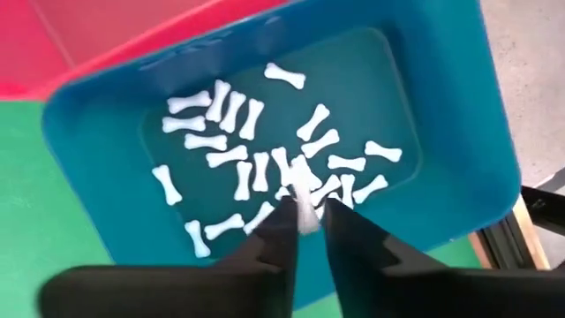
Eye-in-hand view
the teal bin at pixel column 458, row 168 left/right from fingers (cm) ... 8.8 to the right
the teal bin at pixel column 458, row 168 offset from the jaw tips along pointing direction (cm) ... 5.3
